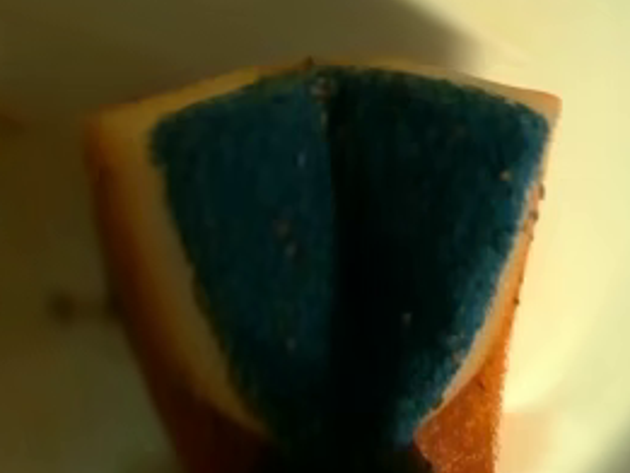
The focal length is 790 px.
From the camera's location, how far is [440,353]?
0.08 m

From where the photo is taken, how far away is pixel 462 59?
0.427ft

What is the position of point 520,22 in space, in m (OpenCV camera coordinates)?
(0.035, -0.037, 0.132)

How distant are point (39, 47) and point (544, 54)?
84 millimetres

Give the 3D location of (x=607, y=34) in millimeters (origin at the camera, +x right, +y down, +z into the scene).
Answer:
(53, -36, 138)

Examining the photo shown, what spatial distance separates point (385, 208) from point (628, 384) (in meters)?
0.10

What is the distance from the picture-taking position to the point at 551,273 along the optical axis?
143 mm

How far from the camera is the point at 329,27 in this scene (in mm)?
118

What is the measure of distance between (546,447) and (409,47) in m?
0.08

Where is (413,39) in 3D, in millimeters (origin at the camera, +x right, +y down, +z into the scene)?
(16, -32, 125)

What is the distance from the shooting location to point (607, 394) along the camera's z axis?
152 mm

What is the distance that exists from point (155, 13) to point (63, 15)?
0.01 metres

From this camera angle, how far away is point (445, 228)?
0.274 feet

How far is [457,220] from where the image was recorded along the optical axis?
0.274 feet

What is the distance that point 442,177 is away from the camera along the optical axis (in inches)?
3.30

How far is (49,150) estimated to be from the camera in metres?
0.11
